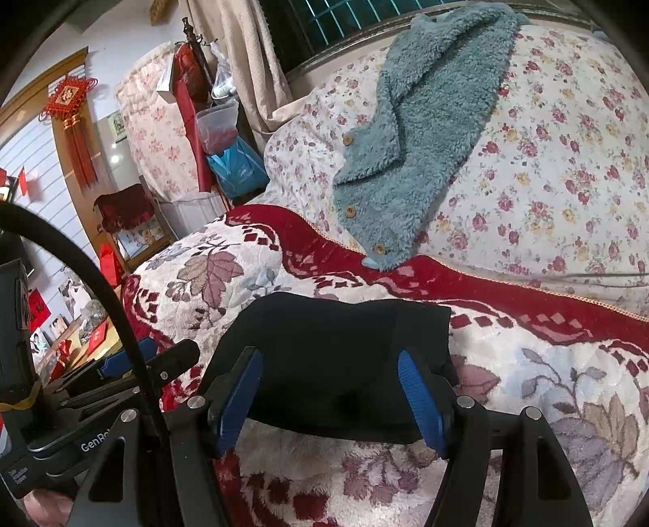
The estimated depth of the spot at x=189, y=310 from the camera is 44.1 centimetres.
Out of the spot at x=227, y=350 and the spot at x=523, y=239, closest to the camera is the spot at x=227, y=350.
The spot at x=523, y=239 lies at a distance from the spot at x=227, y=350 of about 44.1 centimetres.
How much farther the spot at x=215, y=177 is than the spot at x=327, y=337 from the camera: 71.2 centimetres.
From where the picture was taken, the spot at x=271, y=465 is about 18.7 centimetres away.
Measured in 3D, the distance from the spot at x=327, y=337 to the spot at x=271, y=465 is 13.8 centimetres.
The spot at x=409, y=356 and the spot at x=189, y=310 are 45.6 centimetres apart.
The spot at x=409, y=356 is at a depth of 10.4 centimetres.
